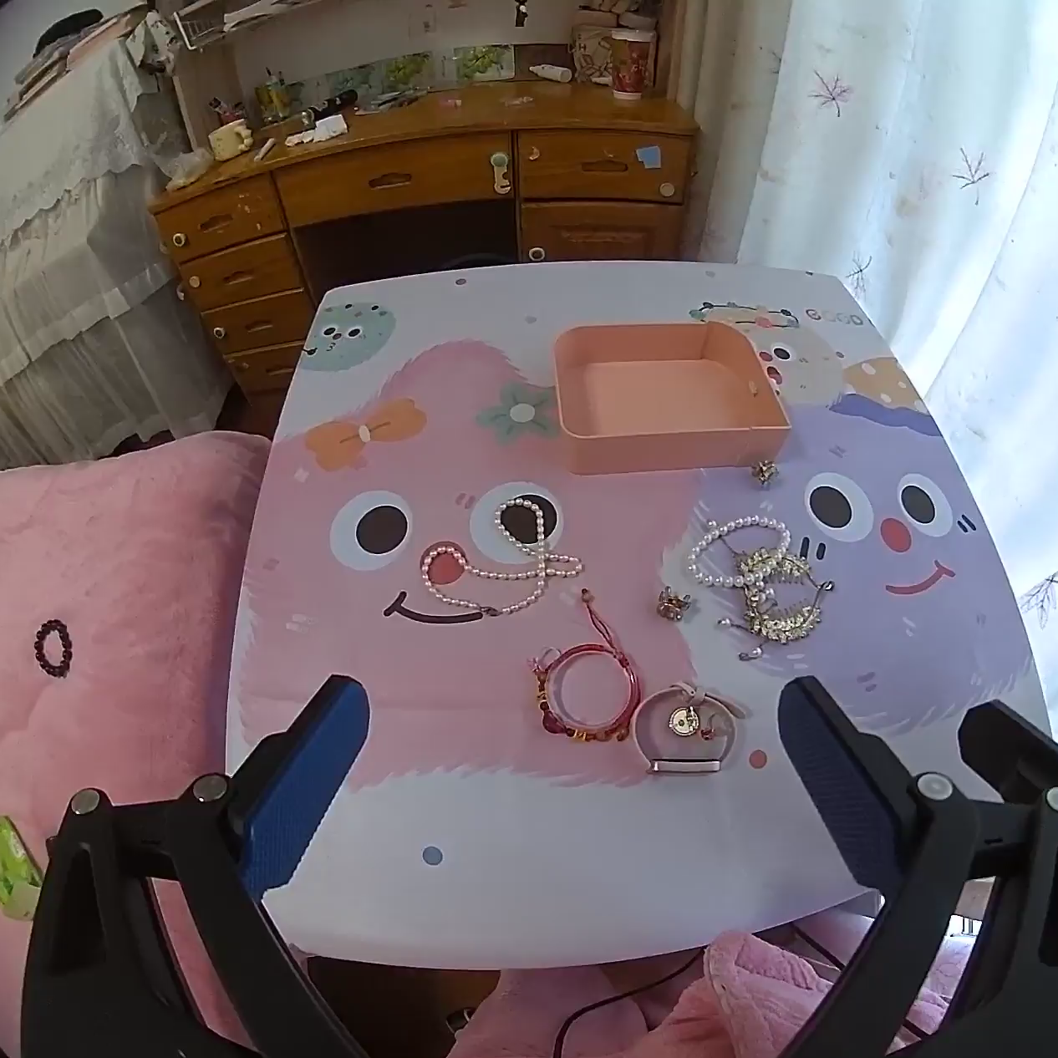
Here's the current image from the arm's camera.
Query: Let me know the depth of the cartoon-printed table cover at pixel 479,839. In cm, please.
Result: 26.6 cm, roughly.
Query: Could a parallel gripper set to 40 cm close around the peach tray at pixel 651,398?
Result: yes
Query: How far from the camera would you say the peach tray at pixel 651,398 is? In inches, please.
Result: Around 17.2 in.
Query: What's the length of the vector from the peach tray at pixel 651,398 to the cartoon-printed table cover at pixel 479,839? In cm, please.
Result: ~36.8 cm
